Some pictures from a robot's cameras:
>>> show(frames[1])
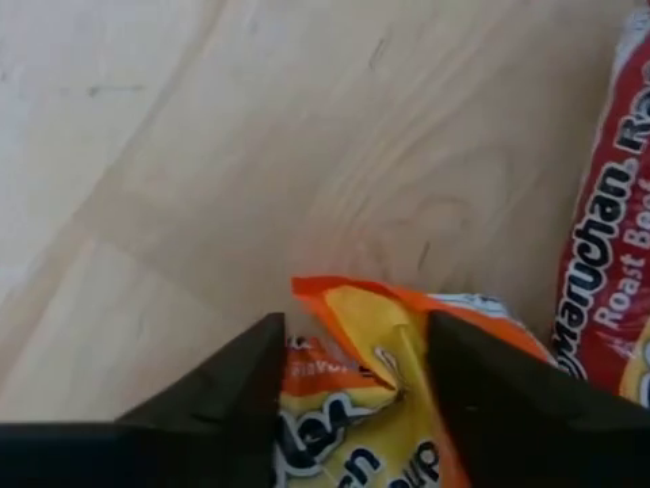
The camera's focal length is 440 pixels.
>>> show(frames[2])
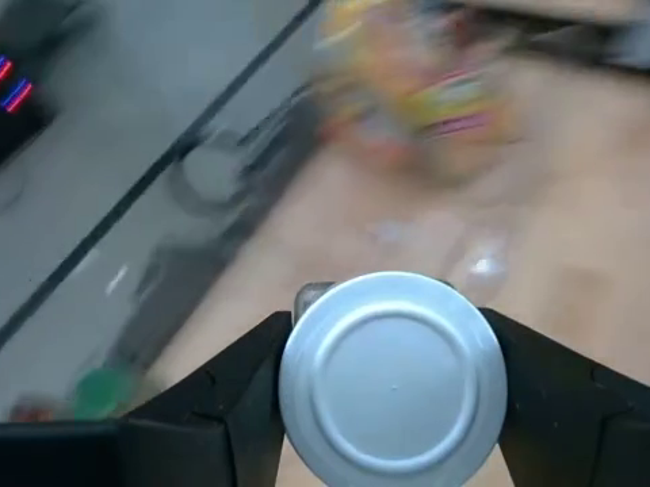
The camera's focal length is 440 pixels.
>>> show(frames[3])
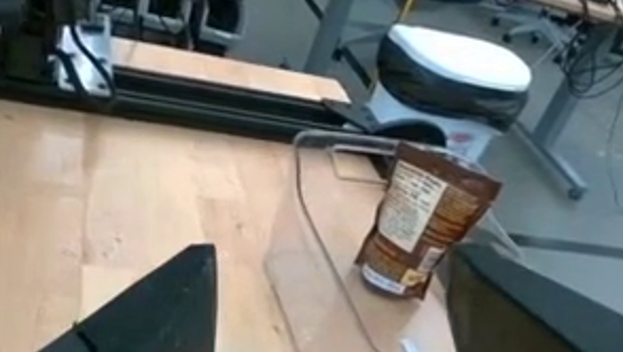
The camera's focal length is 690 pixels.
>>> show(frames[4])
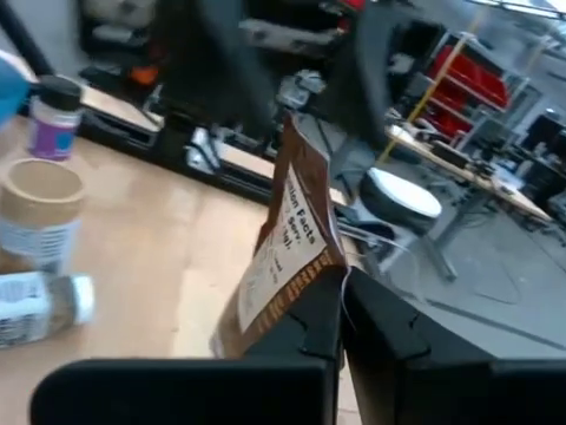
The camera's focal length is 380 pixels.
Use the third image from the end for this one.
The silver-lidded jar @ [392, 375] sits 0.079 metres from the camera.
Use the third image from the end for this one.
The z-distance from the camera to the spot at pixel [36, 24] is 2.348 metres.
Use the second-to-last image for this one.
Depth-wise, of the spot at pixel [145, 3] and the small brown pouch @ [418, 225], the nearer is the small brown pouch @ [418, 225].
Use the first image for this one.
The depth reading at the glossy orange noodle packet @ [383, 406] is 0.088 metres.
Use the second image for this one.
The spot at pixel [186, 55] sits 2.176 metres from the camera.
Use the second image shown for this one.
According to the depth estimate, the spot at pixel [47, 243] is 1.681 metres from the camera.
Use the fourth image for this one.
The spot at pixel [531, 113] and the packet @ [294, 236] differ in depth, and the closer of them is the packet @ [294, 236].
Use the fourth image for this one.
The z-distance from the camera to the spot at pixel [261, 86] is 0.146 metres.
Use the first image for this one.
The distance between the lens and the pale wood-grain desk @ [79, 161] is 0.113 metres.
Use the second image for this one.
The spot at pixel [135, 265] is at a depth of 1.557 metres.
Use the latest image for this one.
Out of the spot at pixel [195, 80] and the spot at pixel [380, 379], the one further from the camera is the spot at pixel [195, 80].
